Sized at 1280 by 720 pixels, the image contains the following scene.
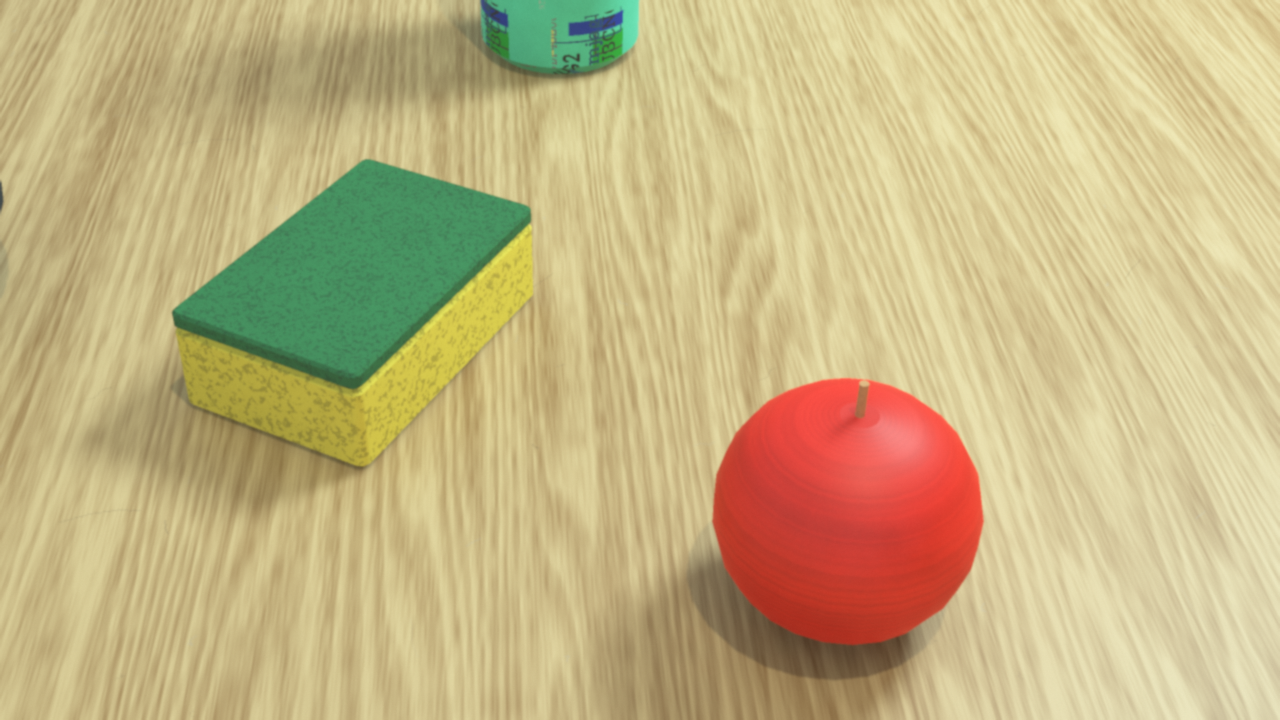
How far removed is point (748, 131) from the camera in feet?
2.084

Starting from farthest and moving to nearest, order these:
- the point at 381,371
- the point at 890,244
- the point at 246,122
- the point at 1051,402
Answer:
the point at 246,122 > the point at 890,244 > the point at 1051,402 > the point at 381,371

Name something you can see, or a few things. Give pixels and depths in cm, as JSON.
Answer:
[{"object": "sponge", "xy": [356, 309], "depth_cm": 47.0}]

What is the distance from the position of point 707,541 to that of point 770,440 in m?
0.065

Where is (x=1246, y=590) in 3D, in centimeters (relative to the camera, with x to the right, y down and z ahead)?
(17.0, 6.5, 43.7)

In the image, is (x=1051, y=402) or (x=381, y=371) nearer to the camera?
(x=381, y=371)

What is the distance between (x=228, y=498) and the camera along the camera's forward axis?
45.7 cm

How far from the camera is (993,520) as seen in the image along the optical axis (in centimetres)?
45.7

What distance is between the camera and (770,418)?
0.399 m

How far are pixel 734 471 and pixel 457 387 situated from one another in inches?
5.22

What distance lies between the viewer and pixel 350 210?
0.513 m

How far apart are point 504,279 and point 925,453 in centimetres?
17.9

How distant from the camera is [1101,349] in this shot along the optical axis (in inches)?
20.64

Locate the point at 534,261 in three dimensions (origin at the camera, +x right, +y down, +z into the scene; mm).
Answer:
(-38, -35, 558)

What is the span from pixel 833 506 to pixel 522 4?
0.339 meters

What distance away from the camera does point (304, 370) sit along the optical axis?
453 millimetres

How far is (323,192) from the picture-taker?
20.55 inches

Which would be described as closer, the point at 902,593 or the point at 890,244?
the point at 902,593
